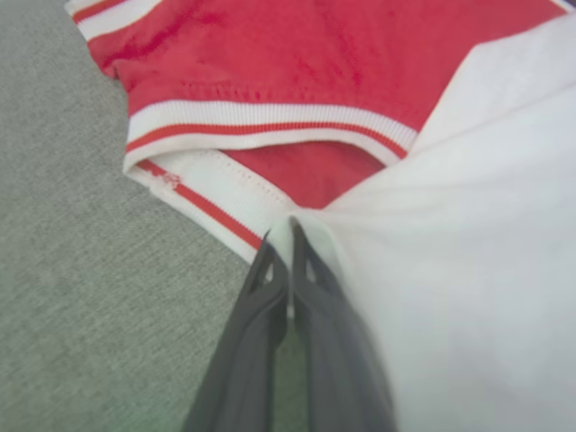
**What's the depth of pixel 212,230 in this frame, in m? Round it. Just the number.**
0.11

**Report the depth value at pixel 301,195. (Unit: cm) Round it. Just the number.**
11

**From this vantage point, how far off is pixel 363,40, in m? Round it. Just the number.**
0.12

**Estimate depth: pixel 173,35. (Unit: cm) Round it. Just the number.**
13

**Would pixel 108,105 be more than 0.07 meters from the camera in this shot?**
Yes

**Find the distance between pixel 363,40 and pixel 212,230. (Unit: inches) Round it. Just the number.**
3

